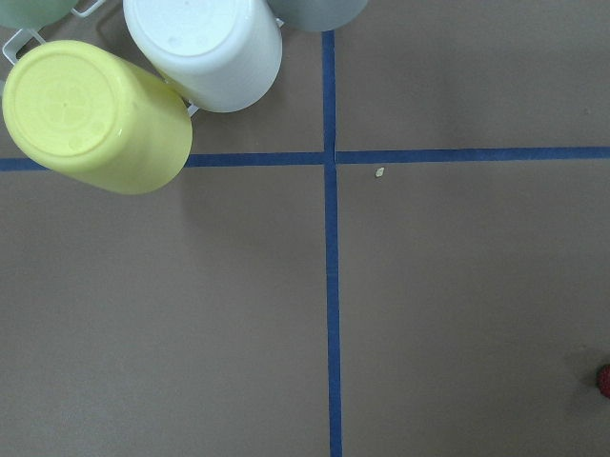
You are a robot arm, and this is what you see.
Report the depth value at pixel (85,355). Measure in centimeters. 35.4 cm
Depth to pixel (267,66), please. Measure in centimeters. 24.5 cm
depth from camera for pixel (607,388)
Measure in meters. 0.343 m
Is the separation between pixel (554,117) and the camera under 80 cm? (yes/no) yes
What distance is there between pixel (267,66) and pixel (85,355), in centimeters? 26.9 cm
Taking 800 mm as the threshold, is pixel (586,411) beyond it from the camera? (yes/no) no
